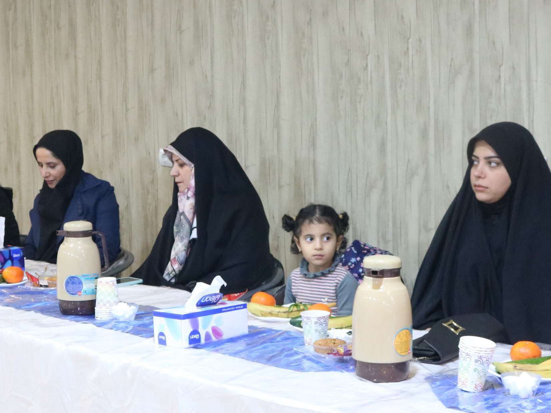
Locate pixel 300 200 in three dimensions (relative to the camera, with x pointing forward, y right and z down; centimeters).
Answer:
(446, 12, -3)

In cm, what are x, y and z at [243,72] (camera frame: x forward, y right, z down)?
(461, -16, -68)

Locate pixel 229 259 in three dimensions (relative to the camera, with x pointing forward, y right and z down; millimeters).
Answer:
(3695, -187, 215)

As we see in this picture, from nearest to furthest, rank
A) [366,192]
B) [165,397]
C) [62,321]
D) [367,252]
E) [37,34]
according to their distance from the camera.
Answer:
[165,397]
[62,321]
[367,252]
[366,192]
[37,34]

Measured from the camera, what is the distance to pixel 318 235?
329 cm

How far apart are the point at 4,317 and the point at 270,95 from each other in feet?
7.92

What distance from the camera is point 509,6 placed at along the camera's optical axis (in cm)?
368

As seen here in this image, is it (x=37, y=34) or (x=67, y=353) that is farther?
(x=37, y=34)

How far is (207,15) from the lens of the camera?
4725 millimetres

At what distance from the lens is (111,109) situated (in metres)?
5.28

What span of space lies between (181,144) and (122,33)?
5.62ft

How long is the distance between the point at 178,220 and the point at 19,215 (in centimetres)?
258

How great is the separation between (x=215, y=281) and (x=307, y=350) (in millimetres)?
287

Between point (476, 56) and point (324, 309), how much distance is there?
1.98m

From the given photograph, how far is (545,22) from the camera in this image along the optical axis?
11.8 feet

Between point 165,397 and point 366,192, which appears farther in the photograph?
point 366,192

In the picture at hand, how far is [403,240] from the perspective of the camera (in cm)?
412

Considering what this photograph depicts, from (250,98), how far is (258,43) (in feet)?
0.91

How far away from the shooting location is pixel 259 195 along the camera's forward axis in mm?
4518

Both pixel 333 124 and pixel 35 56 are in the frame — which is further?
pixel 35 56

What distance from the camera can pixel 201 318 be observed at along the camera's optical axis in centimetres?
209

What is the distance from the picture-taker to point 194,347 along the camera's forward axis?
2071 millimetres

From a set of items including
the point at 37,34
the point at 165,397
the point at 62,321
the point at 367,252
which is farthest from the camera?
the point at 37,34
